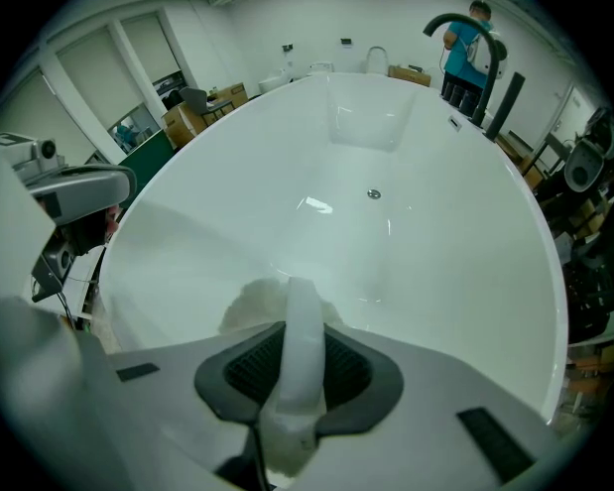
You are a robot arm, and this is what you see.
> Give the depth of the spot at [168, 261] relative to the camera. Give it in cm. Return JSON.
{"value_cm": 25.9}
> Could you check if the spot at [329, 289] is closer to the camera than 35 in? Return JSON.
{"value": true}
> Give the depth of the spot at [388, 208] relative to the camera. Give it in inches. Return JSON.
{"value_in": 25.0}
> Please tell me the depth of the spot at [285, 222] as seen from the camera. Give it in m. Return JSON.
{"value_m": 0.649}
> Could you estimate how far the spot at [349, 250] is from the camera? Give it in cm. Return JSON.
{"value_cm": 56.7}
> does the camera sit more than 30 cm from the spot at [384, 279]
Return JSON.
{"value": true}
